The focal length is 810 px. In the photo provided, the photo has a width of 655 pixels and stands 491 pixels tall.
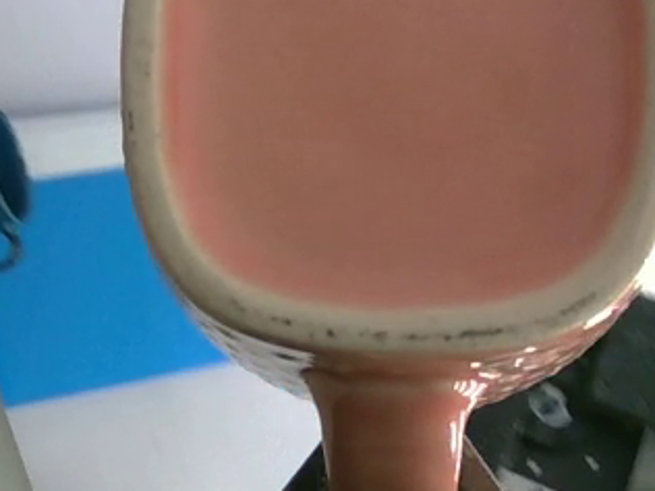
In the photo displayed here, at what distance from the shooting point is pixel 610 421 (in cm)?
28.9

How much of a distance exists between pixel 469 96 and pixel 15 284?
2.322 feet

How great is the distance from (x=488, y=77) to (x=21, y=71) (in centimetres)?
71.3

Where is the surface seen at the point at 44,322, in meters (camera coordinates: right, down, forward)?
(-0.252, 0.070, 0.741)

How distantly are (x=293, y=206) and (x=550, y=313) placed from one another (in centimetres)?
2.8

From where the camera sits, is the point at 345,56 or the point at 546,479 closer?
the point at 345,56

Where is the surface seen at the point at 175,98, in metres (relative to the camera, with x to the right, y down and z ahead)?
(-0.016, -0.015, 0.087)

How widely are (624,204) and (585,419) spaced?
0.758 feet

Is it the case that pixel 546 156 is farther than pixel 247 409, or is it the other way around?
pixel 247 409

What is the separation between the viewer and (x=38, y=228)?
0.727 m

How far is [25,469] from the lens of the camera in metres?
0.754

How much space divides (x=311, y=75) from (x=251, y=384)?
74.0cm

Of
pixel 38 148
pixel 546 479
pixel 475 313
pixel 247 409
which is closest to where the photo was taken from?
pixel 475 313

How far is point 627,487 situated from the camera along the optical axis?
0.912 feet

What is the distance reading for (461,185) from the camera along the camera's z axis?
83 millimetres

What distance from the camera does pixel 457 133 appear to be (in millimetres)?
84

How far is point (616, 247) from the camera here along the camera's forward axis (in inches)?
3.11

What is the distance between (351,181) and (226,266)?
1.5 centimetres

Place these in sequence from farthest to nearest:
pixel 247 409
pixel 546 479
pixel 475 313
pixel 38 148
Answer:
pixel 247 409
pixel 38 148
pixel 546 479
pixel 475 313

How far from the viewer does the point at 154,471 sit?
817mm

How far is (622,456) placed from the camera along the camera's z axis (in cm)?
28.3

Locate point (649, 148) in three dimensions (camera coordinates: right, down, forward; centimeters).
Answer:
(3.3, -1.0, 8.1)

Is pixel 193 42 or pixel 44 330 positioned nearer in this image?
pixel 193 42
